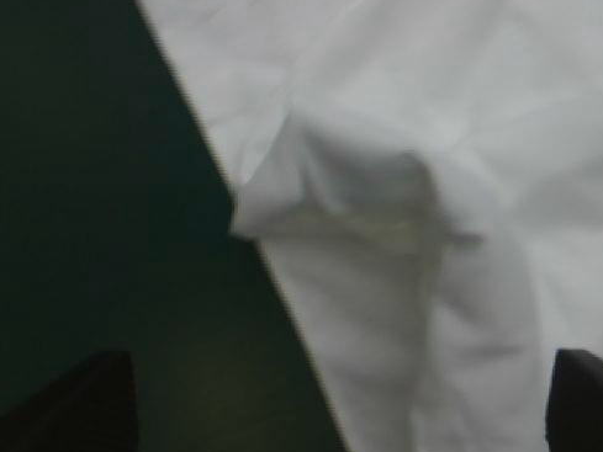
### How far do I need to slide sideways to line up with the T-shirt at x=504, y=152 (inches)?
2.8 inches to the right

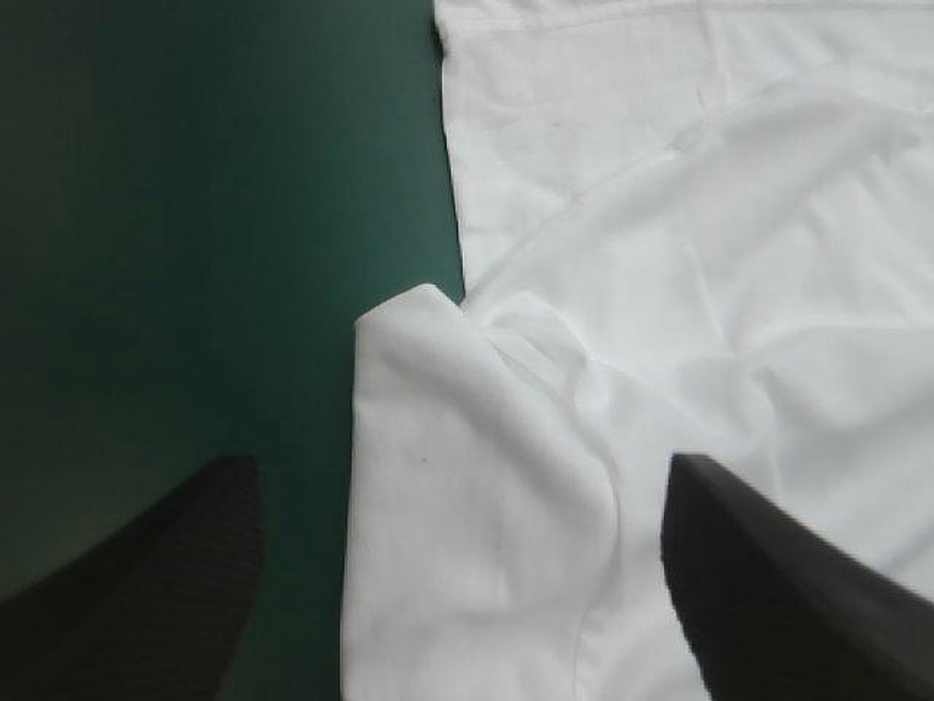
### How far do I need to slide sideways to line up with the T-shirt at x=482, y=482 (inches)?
0.3 inches to the right

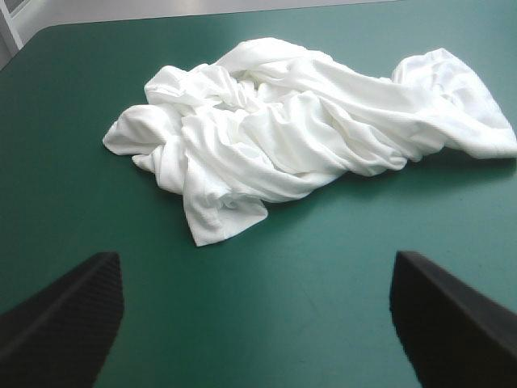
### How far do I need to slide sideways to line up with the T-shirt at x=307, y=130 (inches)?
1.7 inches to the right

